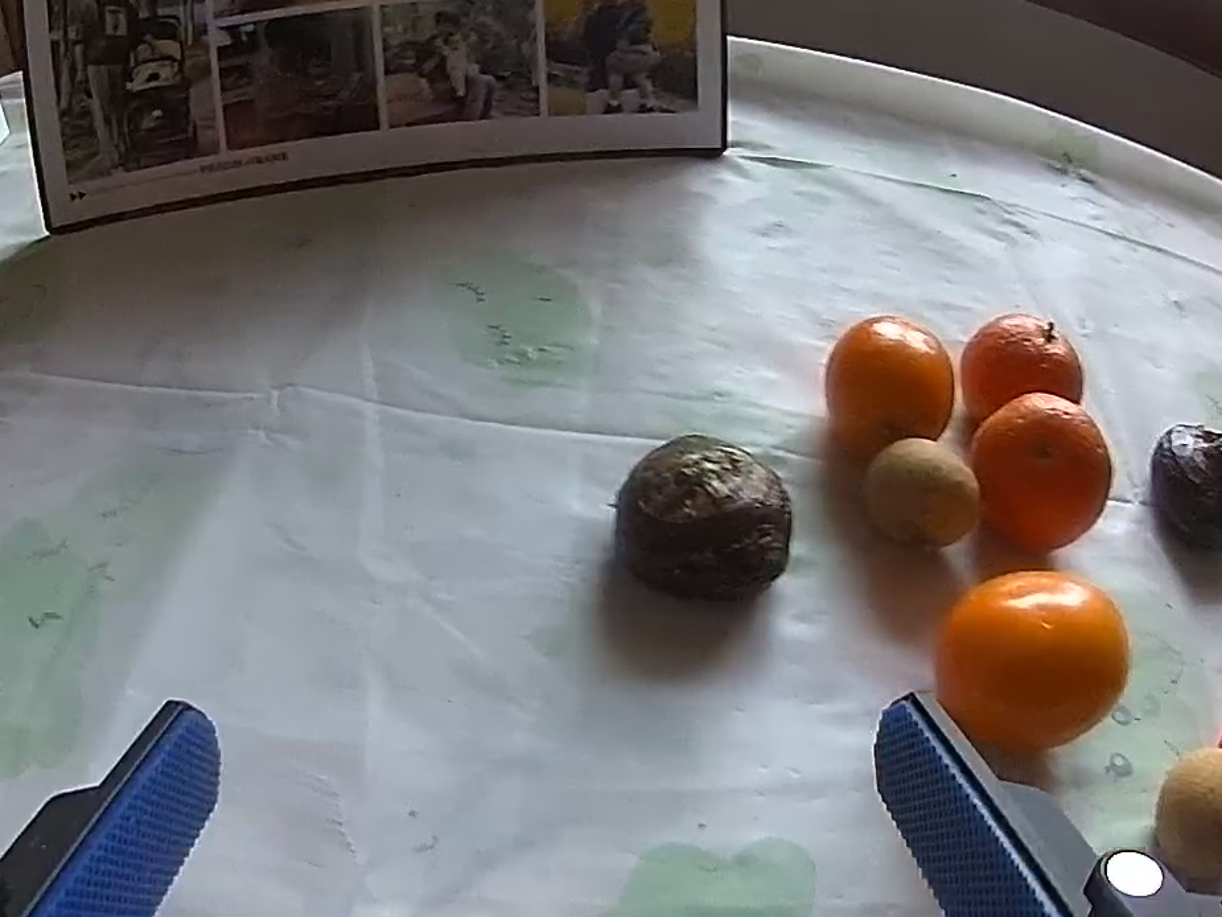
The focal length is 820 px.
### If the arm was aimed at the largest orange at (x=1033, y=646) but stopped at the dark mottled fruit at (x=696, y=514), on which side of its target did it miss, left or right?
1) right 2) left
2

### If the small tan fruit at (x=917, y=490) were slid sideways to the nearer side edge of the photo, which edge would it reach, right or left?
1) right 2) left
1

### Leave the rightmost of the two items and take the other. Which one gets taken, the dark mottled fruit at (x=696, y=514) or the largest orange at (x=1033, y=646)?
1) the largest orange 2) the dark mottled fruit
2

